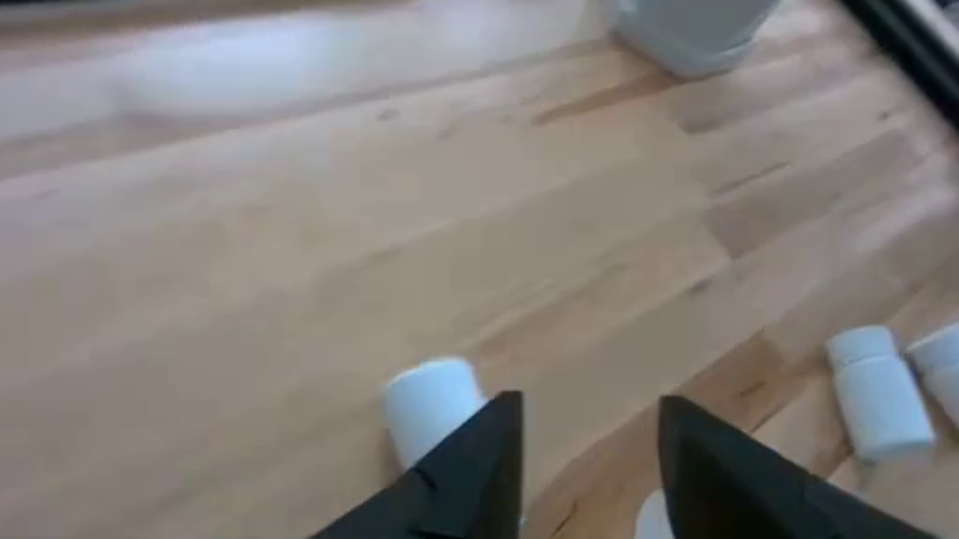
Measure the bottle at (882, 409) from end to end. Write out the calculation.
Physical size ~ 7.2 cm
Endpoints: (856, 329), (897, 454)
Apparent size = sqrt((897 - 856)**2 + (454 - 329)**2) = 132 px
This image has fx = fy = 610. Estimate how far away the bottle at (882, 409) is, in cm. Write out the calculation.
Distance = focal length * physical size / apparent size = 610 * 7.2 / 132 = 33.3 cm
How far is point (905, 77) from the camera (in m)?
0.605
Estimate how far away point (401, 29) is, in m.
0.369
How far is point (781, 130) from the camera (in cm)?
47.5
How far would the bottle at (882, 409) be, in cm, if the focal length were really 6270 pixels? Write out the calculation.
Distance = focal length * physical size / apparent size = 6270 * 7.2 / 132 = 342.0 cm
